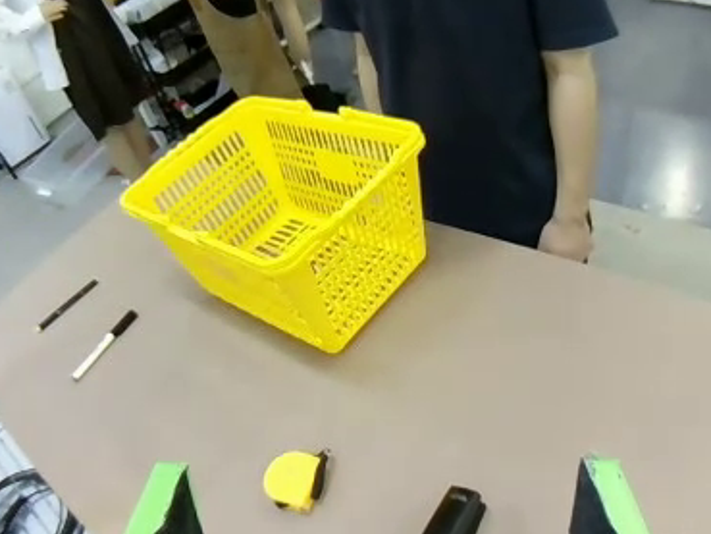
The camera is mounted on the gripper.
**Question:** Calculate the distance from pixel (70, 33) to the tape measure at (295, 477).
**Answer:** About 90.1 in apart.

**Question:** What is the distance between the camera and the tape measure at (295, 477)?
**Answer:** It's 27.7 in away.

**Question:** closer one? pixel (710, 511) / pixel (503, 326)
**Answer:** I'd say pixel (710, 511).

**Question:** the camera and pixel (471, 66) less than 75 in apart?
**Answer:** Yes.

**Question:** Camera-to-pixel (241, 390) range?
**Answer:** Roughly 35.9 in.

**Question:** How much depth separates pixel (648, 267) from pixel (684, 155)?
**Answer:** By about 12.6 in.

